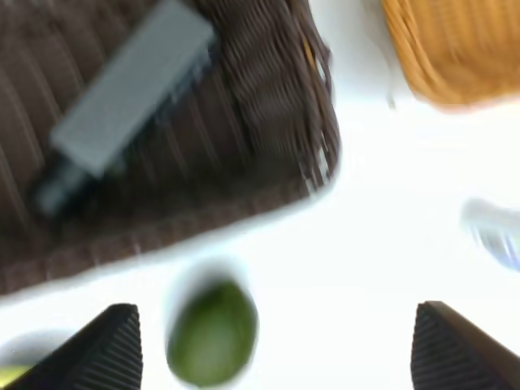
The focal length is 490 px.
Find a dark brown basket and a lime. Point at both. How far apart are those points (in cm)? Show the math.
Dark brown basket: at (268, 121), depth: about 30.0 cm
Lime: at (212, 332), depth: about 30.9 cm
Gap in the image plane: about 13.5 cm
Depth gap = 30.9 - 30.0 = 0.9 cm
Straight-line distance = sqrt(gap in the image plane^2 + depth gap^2) = sqrt(13.5^2 + 0.9^2) = 13.5 cm
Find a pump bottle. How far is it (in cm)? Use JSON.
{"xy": [123, 93], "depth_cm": 26.1}
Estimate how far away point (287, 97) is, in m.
0.271
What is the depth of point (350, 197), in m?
0.353
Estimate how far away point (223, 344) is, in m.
0.308
